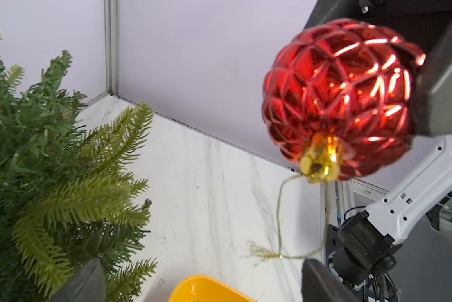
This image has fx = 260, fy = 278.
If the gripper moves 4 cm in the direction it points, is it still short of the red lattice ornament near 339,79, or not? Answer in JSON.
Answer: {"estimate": false}
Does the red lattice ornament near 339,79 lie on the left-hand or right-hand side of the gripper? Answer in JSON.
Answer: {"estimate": "right"}
